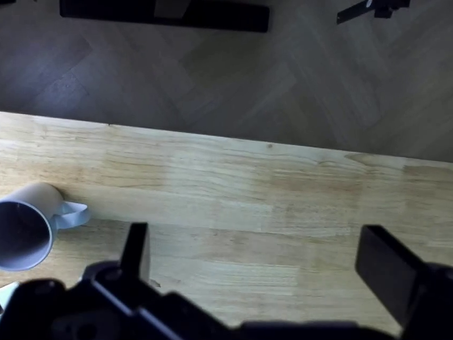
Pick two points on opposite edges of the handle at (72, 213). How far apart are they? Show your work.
Actual size: about 4.1 cm
Endpoints: (53, 216), (89, 211)
Apparent size = sqrt((89 - 53)^2 + (216 - 211)^2) = 36 px
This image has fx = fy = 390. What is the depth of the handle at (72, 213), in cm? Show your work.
Distance from the camera = focal length * actual size / apparent size = 390 * 4.1 / 36 = 44.4 cm
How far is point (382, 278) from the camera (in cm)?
14.2
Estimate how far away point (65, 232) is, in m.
0.566
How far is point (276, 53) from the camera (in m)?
1.246
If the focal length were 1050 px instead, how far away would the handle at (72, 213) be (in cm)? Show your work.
Distance from the camera = focal length * actual size / apparent size = 1050 * 4.1 / 36 = 119.6 cm
